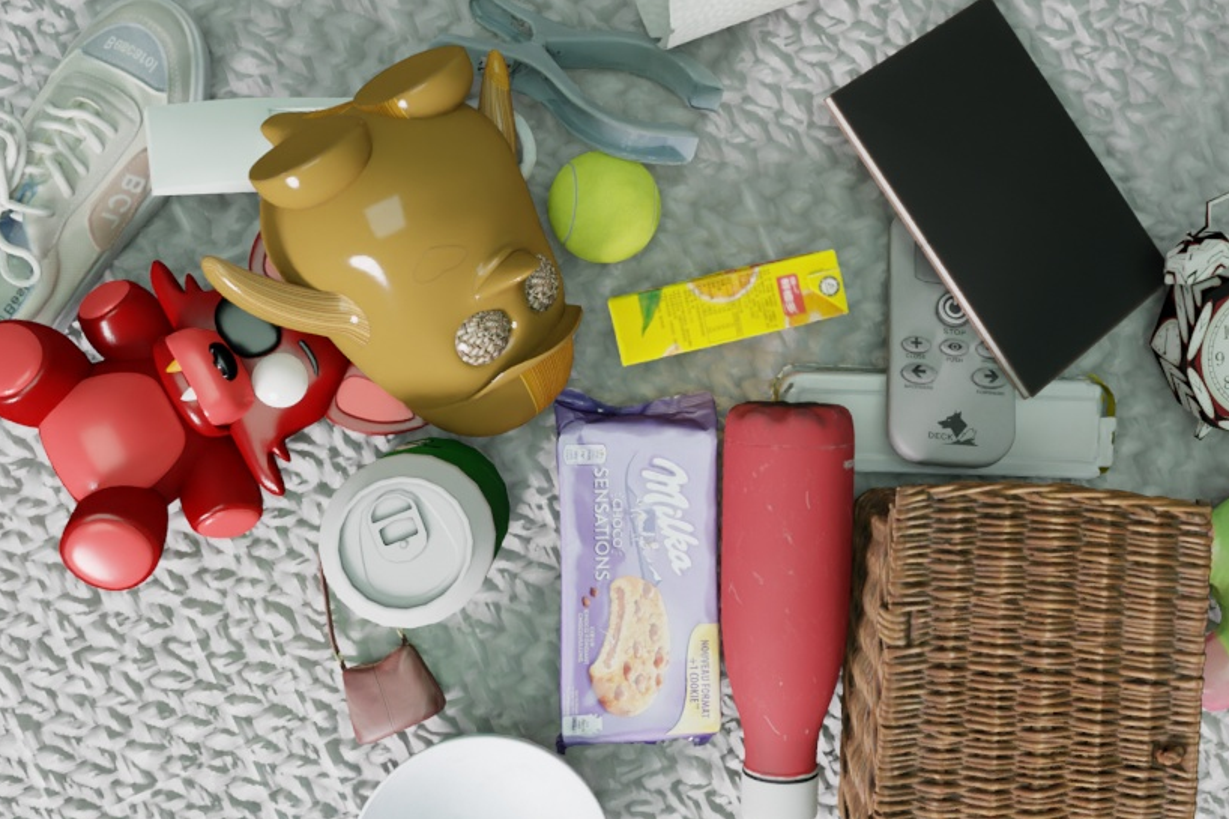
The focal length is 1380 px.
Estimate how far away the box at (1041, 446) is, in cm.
83.0
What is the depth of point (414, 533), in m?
0.706
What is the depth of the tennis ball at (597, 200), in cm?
79.8
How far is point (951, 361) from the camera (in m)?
0.803
